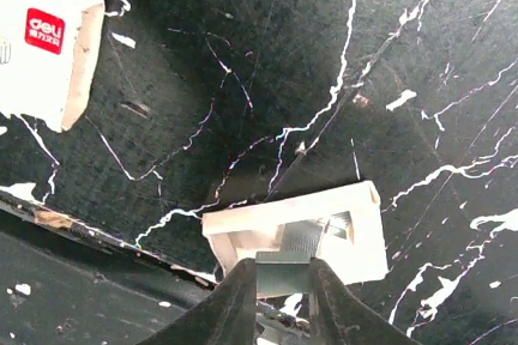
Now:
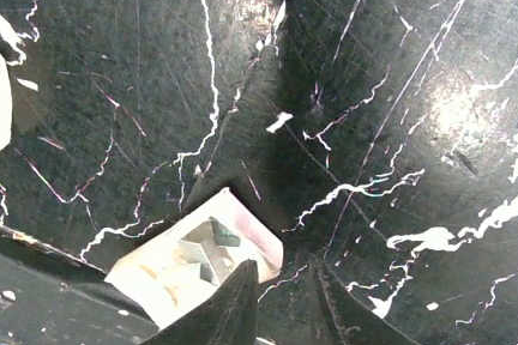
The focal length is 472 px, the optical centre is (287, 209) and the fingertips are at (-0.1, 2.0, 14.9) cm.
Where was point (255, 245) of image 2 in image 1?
[346, 226]
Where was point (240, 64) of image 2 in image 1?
[378, 36]
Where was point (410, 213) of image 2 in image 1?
[500, 195]
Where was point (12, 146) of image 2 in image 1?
[85, 112]
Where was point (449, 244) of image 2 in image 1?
out of view
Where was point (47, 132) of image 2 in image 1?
[133, 97]
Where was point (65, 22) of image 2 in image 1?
out of view
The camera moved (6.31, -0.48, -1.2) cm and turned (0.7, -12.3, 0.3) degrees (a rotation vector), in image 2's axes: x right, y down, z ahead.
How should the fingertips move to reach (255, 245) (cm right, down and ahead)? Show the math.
Match in image 1: (346, 226)
Lens distortion: small
Without the rotation = (346, 226) rotated by (-0.7, 12.3, -0.3) degrees = (454, 232)
Shift in x = 454 − 255 = 199 px
Pixels from centre = 454 − 287 = 167 px
Depth = (focal length × move right − pixels from centre × move ahead) ÷ shift = (472 × 6.31 − 167 × (-1.2)) ÷ 199 = (2978.32 − (-200.4)) ÷ 199 = 3178.72 ÷ 199 = 16.0 cm
Right of the camera = (x − centre x) × depth ÷ focal length = (255 − 287) × 16.0 ÷ 472 = -1.1 cm
Down from the camera = (y − centre y) × depth ÷ focal length = (245 − 209) × 16.0 ÷ 472 = 1.2 cm
Offset = (right, down, depth) − fingertips = (-1.1, 1.2, 16.0) − (-0.1, 2.0, 14.9) = (-1.0, -0.8, 1.1) cm
If I closed now, would that point be between the fingertips? maybe
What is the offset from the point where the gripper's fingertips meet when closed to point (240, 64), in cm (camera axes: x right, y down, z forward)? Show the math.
Match in image 1: (378, 36)
Lens distortion: small
Without the rotation = (378, 36) rotated by (-0.7, 12.3, -0.3) degrees = (488, 30)
Shift in x = 488 − 240 = 248 px
Pixels from centre = 488 − 287 = 201 px
Depth = (focal length × move right − pixels from centre × move ahead) ÷ shift = (472 × 6.31 − 201 × (-1.2)) ÷ 248 = (2978.32 − (-241.2)) ÷ 248 = 3219.52 ÷ 248 = 13.0 cm
Right of the camera = (x − centre x) × depth ÷ focal length = (240 − 287) × 13.0 ÷ 472 = -1.3 cm
Down from the camera = (y − centre y) × depth ÷ focal length = (64 − 209) × 13.0 ÷ 472 = -4.0 cm
Offset = (right, down, depth) − fingertips = (-1.3, -4.0, 13.0) − (-0.1, 2.0, 14.9) = (-1.2, -6.0, -1.9) cm
If I closed now, would that point be between the fingertips? no
